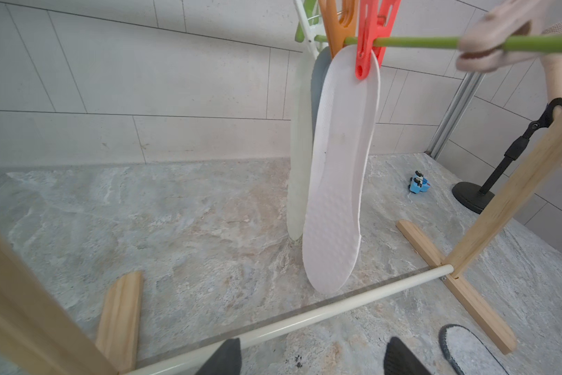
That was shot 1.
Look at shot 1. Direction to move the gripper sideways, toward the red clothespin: right.
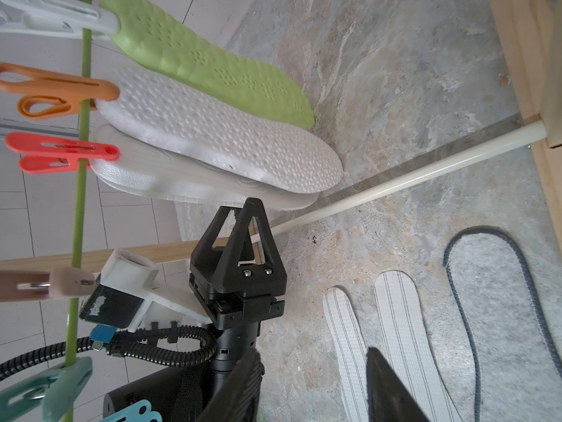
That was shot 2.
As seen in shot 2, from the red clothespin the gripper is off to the right.
